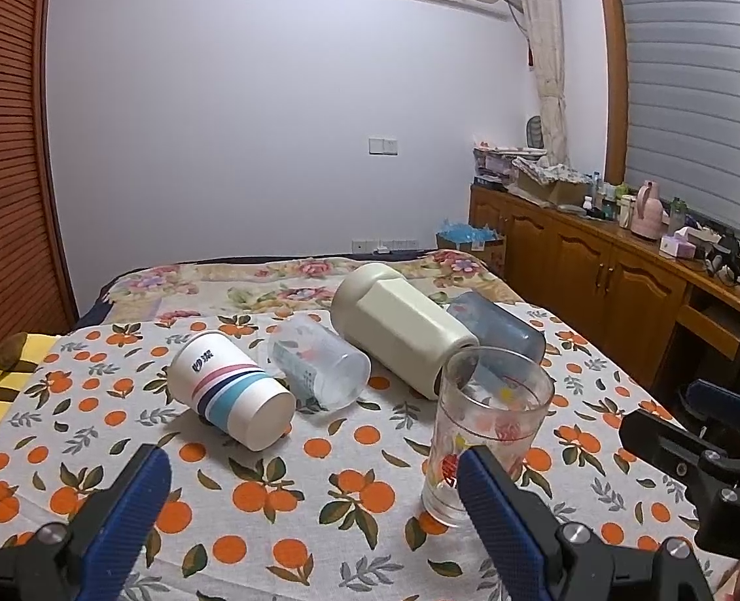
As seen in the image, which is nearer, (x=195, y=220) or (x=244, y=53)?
(x=244, y=53)

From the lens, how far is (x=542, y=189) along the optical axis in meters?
1.821

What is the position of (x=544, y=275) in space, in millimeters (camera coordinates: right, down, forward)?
(862, -136, 1853)

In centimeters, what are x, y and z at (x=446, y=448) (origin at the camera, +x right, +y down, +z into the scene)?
(4.4, 8.0, 20.8)

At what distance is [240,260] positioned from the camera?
1.529 m

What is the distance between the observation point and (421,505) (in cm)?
24.8

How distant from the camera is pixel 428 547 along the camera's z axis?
8.47 inches

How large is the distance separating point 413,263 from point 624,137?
1.412 meters

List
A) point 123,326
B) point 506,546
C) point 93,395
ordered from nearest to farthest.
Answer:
point 506,546, point 93,395, point 123,326

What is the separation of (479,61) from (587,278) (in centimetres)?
149.6

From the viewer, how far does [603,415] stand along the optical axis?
0.349 m

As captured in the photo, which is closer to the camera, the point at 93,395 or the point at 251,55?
the point at 93,395

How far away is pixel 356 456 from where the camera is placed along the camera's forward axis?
286mm

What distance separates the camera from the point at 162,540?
19.2cm

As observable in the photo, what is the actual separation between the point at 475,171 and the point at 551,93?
2.368 ft

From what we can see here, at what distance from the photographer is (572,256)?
1654 millimetres

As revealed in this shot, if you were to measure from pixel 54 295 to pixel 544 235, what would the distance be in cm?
204.0

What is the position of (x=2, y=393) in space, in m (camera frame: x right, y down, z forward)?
(-0.549, 0.127, 0.406)

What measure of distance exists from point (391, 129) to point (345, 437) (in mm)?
2169

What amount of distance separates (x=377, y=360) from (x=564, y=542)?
1.158ft

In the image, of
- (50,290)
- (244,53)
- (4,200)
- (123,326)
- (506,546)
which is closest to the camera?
(506,546)

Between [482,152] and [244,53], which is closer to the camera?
[244,53]

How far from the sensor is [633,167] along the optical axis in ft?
5.702
